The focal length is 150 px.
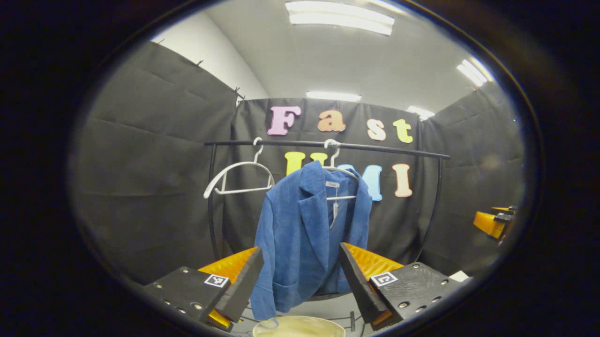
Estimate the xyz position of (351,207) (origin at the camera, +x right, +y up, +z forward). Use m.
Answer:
(0.169, -0.136, 0.470)

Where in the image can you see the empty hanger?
(236, 175)

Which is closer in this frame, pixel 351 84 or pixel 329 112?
pixel 329 112

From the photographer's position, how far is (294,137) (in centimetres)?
123.2

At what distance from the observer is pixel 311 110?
50.13 inches

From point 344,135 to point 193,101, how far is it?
4.181ft

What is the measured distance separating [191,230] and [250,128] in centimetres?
105.6

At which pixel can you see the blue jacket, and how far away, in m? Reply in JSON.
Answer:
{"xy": [304, 234], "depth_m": 0.355}

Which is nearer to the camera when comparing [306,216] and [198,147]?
[306,216]

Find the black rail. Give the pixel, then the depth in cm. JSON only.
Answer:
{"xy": [363, 147], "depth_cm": 43.4}

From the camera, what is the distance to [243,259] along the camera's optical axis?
11.6 cm

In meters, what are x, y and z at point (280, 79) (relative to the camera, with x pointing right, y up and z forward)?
(-0.440, 2.208, 2.536)

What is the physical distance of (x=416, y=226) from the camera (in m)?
0.928

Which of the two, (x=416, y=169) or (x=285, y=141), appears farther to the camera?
(x=416, y=169)

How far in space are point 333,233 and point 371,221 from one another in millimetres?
692

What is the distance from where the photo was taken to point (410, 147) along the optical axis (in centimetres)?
109.3

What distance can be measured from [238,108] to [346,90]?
249.5cm

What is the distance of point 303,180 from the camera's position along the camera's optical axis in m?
0.350

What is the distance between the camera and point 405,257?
89.0 centimetres

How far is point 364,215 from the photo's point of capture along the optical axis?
44.5 centimetres
